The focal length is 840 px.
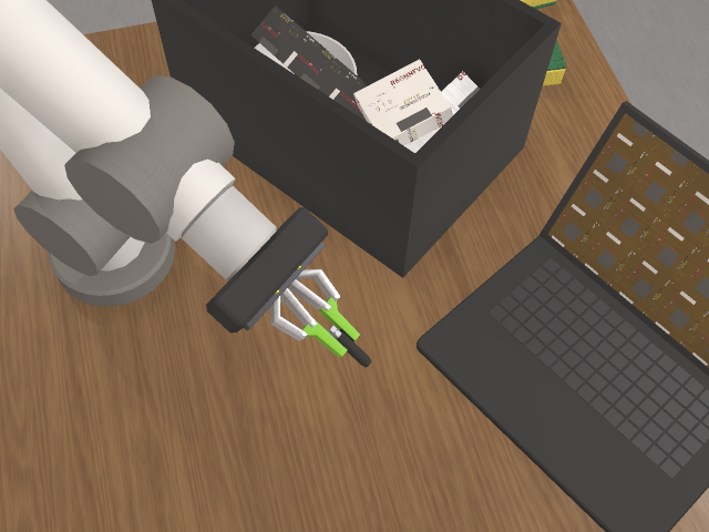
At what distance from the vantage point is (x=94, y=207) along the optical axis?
82.5 cm

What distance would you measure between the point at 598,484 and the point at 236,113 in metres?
0.586

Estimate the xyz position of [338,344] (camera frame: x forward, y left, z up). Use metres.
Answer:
(0.833, 0.016, -0.077)

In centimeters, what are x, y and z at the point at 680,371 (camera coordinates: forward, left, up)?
(94.6, -36.6, -11.9)

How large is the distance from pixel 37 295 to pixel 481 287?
525 millimetres

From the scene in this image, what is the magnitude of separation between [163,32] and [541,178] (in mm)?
505

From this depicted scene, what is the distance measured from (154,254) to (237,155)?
186mm

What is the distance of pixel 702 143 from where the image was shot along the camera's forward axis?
1966 millimetres

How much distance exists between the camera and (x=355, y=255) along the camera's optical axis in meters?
1.031

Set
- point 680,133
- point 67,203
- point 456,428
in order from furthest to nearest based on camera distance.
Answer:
point 680,133 > point 456,428 > point 67,203

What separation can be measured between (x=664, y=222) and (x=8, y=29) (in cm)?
67.9

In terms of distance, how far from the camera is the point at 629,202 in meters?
0.939

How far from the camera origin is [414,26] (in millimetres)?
1075

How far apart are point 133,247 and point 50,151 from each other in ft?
0.582

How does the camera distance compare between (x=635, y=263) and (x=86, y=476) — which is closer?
(x=86, y=476)

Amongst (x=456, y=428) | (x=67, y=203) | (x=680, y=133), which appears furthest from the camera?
(x=680, y=133)

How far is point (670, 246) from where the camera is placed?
92.3 cm

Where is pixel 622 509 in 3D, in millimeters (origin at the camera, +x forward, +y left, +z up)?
(869, -276, -251)

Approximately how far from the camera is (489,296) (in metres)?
0.992

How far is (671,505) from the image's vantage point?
2.859 ft

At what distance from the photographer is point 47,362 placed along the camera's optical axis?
0.953 m

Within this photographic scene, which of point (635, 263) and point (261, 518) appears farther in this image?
point (635, 263)

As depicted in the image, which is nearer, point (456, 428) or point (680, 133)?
point (456, 428)
